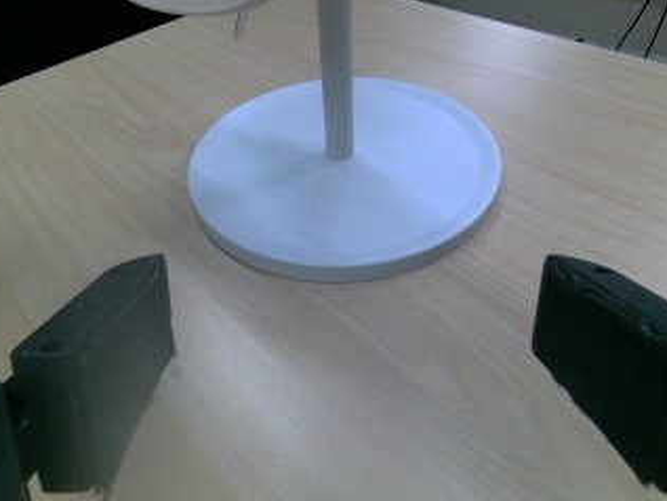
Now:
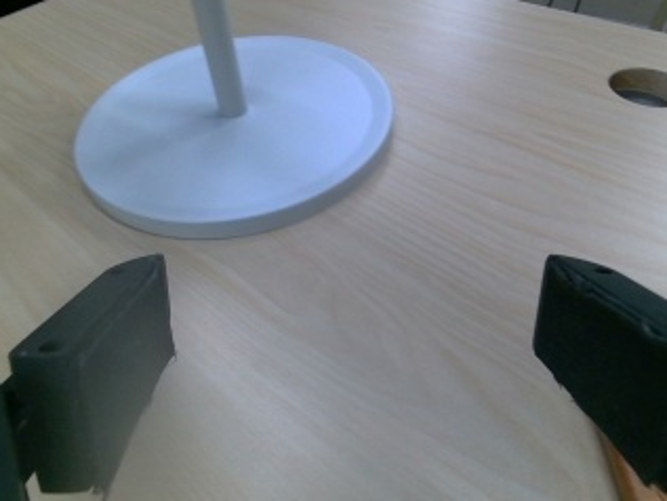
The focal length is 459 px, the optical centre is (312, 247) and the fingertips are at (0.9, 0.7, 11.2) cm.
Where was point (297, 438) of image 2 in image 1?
out of view
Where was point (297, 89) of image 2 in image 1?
[405, 135]
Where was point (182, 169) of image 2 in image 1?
[294, 209]
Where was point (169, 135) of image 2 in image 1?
[278, 174]
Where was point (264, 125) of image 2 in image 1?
[373, 169]
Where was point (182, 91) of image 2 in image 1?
[288, 128]
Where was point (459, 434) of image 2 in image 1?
out of view
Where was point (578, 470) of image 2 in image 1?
out of view
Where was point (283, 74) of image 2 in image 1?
[387, 119]
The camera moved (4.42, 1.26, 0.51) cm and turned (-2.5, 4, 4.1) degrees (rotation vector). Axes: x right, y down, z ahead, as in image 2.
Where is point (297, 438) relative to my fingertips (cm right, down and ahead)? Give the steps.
Same point in image 1: out of view, so can't triangulate
Depth by eye ≈ 17.3 cm
Right of the camera = (x − centre x) × depth / focal length = (297 − 312) × 17.3 / 459 = -0.6 cm
Down from the camera = (y − centre y) × depth / focal length = (438 − 247) × 17.3 / 459 = 7.2 cm
From the fingertips = (right, down, depth) − fingertips = (-0.6, 7.2, 17.3) − (0.9, 0.7, 11.2) = (-1.5, 6.5, 6.1) cm
Is that point where the fingertips would close? no
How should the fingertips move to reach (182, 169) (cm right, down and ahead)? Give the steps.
Same point in image 1: (294, 209)
Lens distortion: small
Without the rotation = (294, 209) rotated by (2.5, -4, -4.1) degrees = (258, 191)
Parallax in x = 258 − 182 = 76 px
Pixels from centre = 258 − 312 = -54 px
Depth = (focal length × move right − pixels from centre × move ahead) / parallax = (459 × 4.42 − (-54) × 0.51) / 76 = (2028.78 − (-27.54)) / 76 = 2056.32 / 76 = 27.1 cm
Right of the camera = (x − centre x) × depth / focal length = (182 − 312) × 27.1 / 459 = -7.7 cm
Down from the camera = (y − centre y) × depth / focal length = (169 − 247) × 27.1 / 459 = -4.6 cm
From the fingertips = (right, down, depth) − fingertips = (-7.7, -4.6, 27.1) − (0.9, 0.7, 11.2) = (-8.6, -5.3, 15.9) cm
Is that point where the fingertips would close? no
